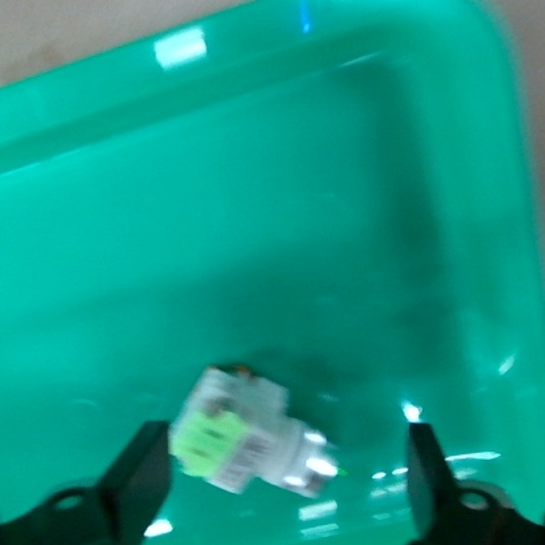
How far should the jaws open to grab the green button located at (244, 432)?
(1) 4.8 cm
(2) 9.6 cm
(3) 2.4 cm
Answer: 1
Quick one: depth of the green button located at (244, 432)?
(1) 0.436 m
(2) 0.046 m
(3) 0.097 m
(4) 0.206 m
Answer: 4
